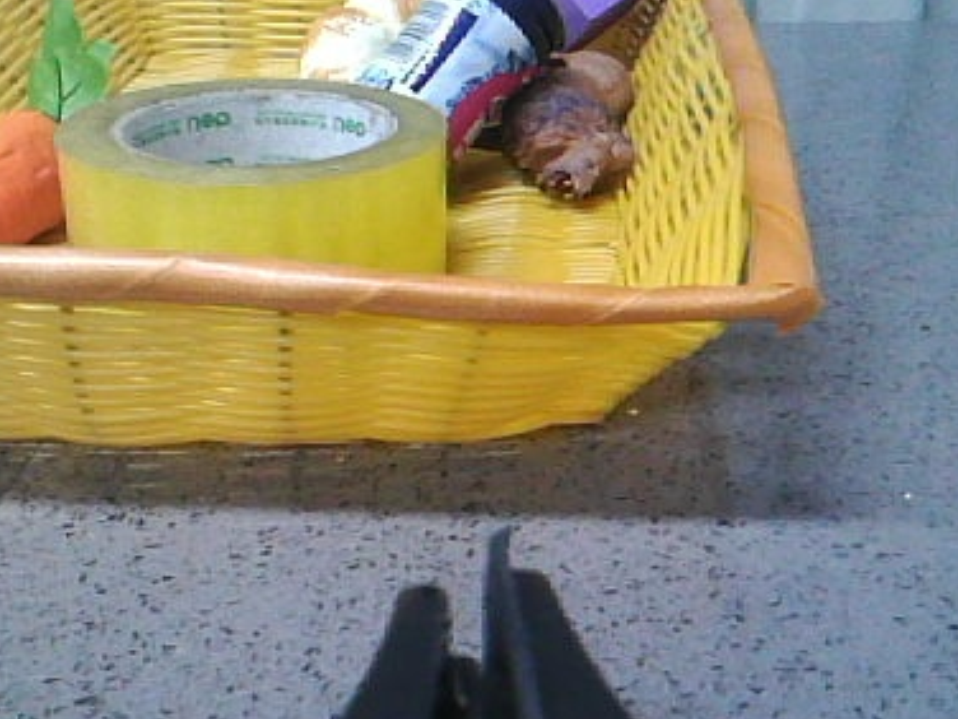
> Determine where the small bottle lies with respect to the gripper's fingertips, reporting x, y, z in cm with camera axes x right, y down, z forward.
[0.9, -13.7, 31.2]
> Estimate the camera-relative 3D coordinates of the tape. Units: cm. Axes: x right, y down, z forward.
[-3.5, -4.2, 32.1]
